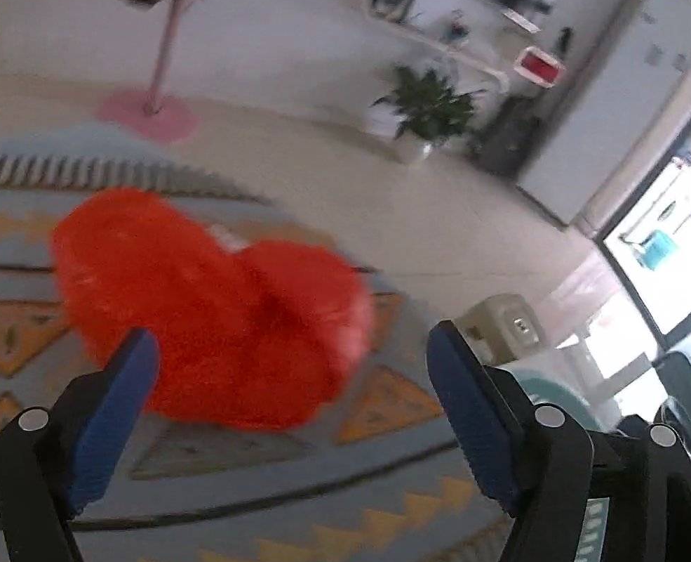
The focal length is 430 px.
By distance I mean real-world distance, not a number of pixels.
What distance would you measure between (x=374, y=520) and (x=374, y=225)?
1.45 meters

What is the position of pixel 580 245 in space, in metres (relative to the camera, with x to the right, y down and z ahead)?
(1.535, -0.178, 2.512)

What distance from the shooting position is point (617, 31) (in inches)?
70.21

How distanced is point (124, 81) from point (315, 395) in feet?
5.52

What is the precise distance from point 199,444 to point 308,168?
5.056ft

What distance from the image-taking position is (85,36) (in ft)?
3.88

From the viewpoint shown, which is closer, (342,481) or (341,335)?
(341,335)

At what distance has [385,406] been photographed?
247 mm

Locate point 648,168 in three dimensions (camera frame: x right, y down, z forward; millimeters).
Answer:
(2026, -639, 2263)

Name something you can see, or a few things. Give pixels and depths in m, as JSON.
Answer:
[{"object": "crumpled red plastic bag", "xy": [217, 310], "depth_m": 0.165}]

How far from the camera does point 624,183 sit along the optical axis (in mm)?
2344

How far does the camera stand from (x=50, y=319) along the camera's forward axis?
181mm

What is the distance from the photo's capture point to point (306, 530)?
18.5 cm

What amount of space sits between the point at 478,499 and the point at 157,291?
0.714 feet

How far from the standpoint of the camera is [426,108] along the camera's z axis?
175.3 cm

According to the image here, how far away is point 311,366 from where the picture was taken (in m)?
0.18

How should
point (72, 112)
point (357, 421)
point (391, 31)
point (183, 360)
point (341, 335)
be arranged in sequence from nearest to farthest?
point (183, 360)
point (341, 335)
point (357, 421)
point (72, 112)
point (391, 31)

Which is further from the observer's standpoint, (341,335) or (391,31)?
(391,31)
